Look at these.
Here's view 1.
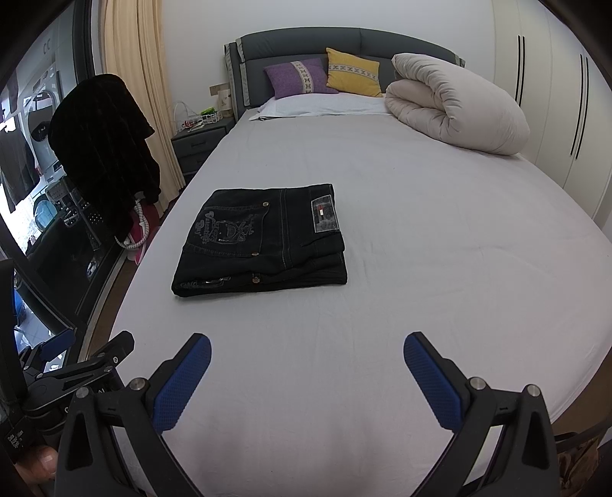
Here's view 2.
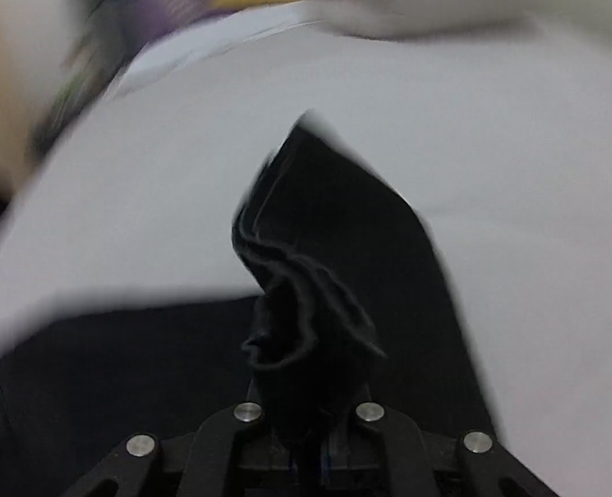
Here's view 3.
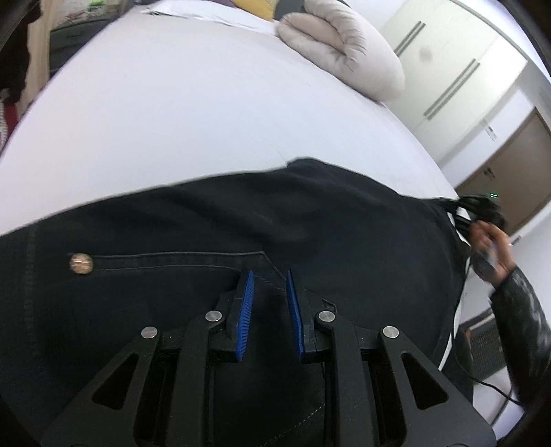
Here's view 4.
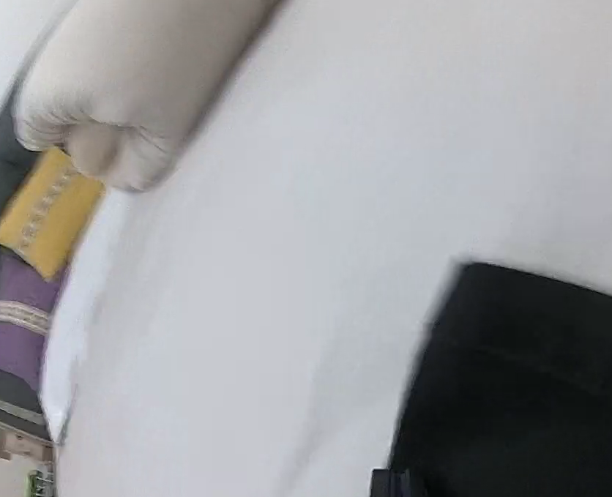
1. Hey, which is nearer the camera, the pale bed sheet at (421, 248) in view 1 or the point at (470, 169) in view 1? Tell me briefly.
The pale bed sheet at (421, 248) in view 1, it seems.
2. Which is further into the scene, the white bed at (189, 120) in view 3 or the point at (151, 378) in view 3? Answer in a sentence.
The white bed at (189, 120) in view 3, it's more distant.
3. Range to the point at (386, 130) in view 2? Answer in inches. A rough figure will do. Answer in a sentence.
The point at (386, 130) in view 2 sits about 19 inches away.
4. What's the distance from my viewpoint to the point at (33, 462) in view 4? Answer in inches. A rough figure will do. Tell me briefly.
Around 66 inches.
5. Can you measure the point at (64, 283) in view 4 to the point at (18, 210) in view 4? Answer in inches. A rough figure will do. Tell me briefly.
15 inches or so.
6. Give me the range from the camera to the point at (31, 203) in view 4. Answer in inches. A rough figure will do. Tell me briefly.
61 inches.
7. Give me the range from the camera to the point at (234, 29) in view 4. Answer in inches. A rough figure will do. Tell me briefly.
Looks like 32 inches.
